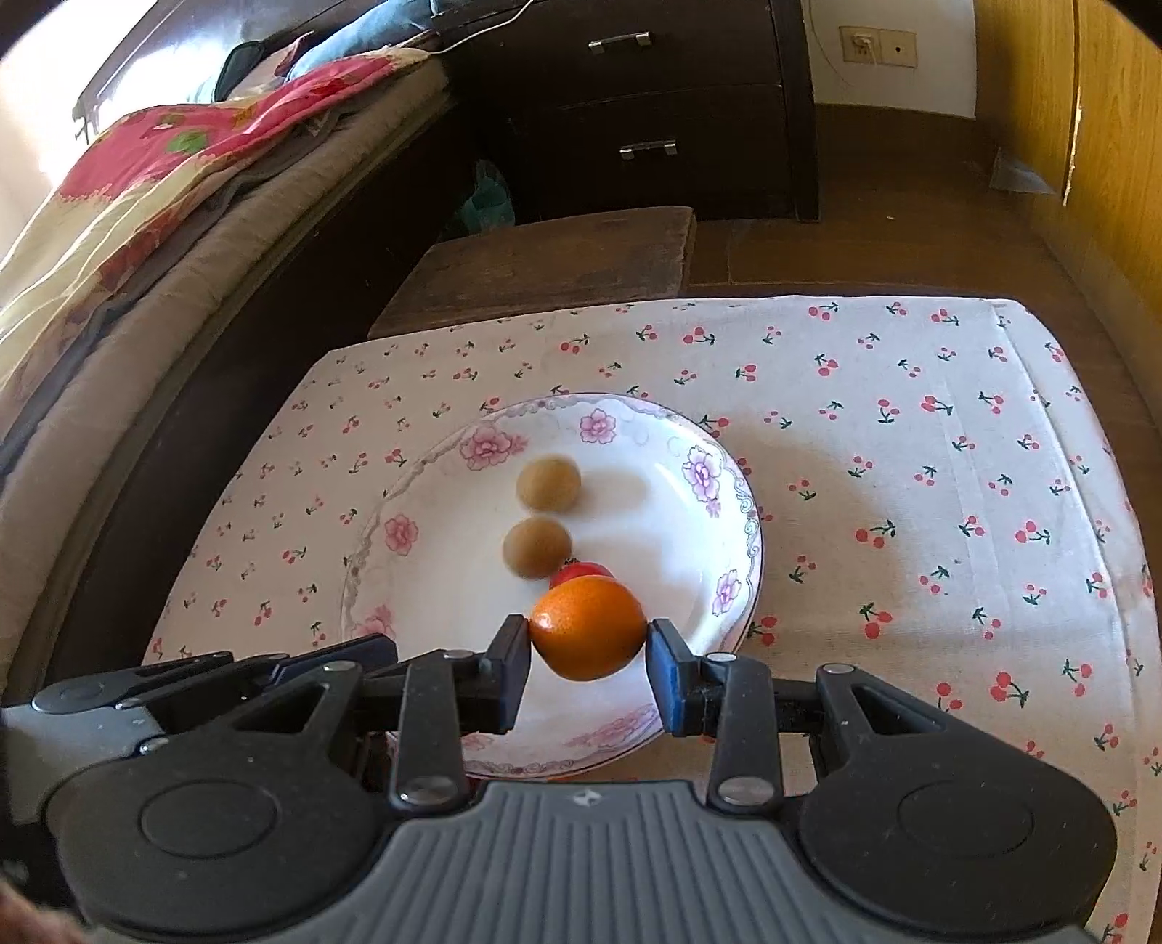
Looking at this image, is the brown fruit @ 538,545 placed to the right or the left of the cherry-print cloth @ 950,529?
Left.
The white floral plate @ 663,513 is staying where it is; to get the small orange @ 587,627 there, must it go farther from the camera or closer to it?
Farther.
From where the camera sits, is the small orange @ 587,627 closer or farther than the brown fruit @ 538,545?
Closer.
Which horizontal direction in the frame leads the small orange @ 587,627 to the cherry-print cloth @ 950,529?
Right.
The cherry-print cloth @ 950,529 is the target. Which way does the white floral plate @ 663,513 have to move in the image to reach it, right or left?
Right.
